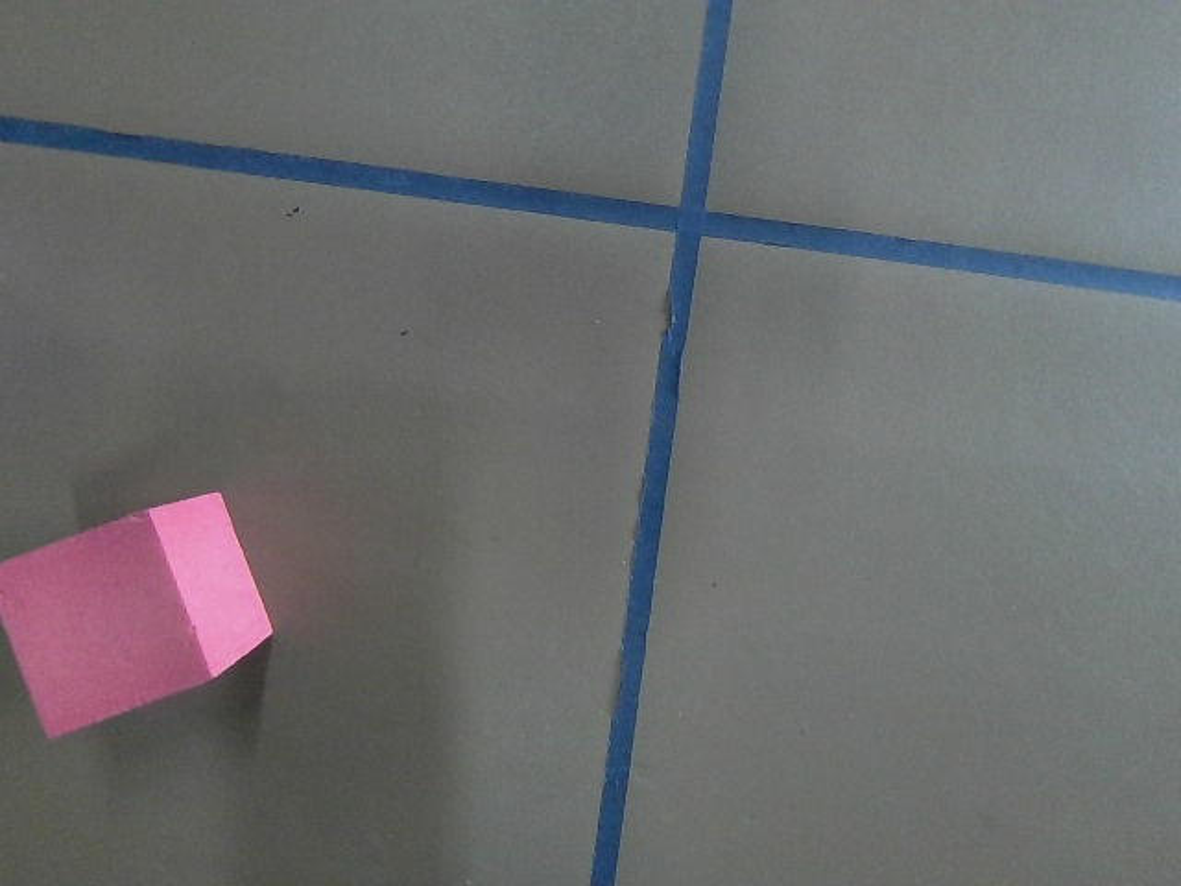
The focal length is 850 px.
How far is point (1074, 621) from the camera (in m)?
0.36
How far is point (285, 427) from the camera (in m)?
0.34
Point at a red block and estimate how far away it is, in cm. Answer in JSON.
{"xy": [124, 613], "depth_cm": 28.6}
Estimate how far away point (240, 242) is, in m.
0.34
